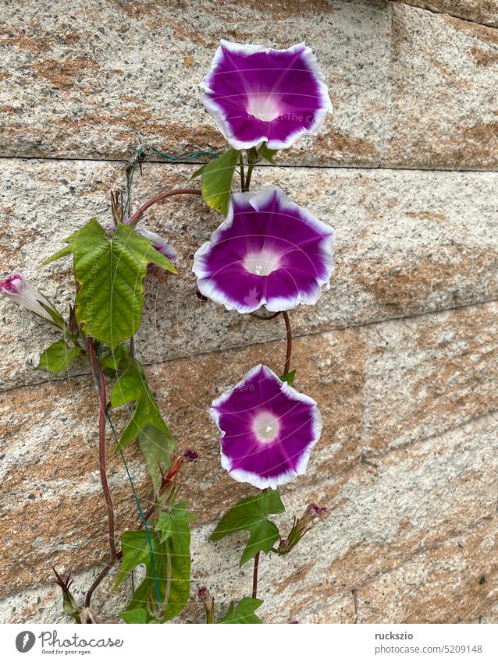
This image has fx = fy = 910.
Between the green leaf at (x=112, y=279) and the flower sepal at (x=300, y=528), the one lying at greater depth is the flower sepal.
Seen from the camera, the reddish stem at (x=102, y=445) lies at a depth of 23.7 inches.
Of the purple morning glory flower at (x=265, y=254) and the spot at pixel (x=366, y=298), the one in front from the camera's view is the purple morning glory flower at (x=265, y=254).
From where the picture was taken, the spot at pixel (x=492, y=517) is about 35.9 inches away.
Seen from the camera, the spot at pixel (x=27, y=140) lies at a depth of 22.3 inches.
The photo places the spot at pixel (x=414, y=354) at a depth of 31.1 inches.
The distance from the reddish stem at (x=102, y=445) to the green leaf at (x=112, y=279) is 4.6 inches.
